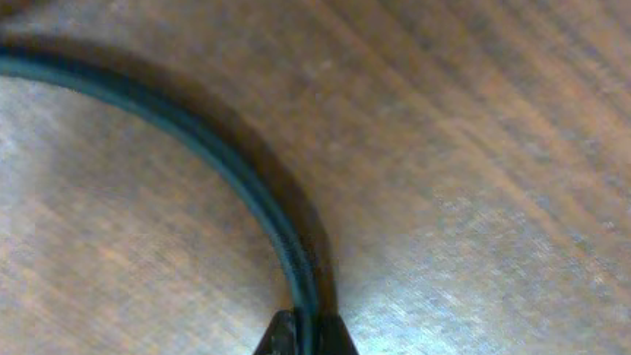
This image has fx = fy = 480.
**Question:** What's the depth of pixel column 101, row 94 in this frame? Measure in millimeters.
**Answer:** Somewhere near 87mm.

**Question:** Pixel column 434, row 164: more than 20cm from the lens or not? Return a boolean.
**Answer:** false

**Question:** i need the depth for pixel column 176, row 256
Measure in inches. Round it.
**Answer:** Somewhere near 4in.

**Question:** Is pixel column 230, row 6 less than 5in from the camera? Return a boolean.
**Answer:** true

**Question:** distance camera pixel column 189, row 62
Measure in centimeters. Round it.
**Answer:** Around 9cm.

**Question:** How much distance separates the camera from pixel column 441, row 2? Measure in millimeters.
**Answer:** Close to 85mm.

